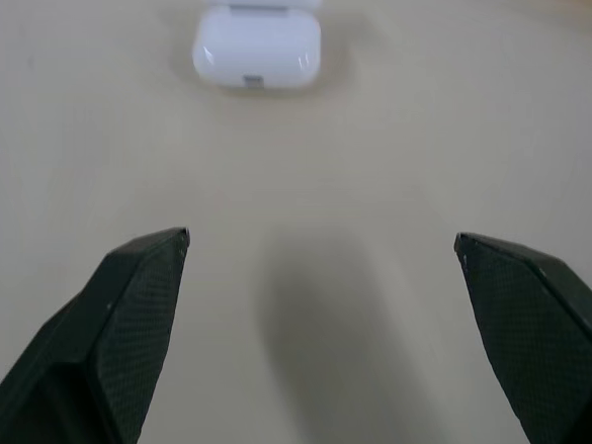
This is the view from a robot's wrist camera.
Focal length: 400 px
Looking at the spot at pixel (275,31) and the spot at pixel (414,405), the one further back is the spot at pixel (275,31).
Looking at the spot at pixel (298,407) and the spot at pixel (529,361), the one further back is the spot at pixel (298,407).
Looking at the spot at pixel (281,2) and the spot at pixel (63,312), the one further back is the spot at pixel (281,2).
The distance from the spot at pixel (281,2) to the spot at pixel (129,415) is 17 cm.
The estimated depth of the spot at pixel (129,415) from the camera is 7 cm.
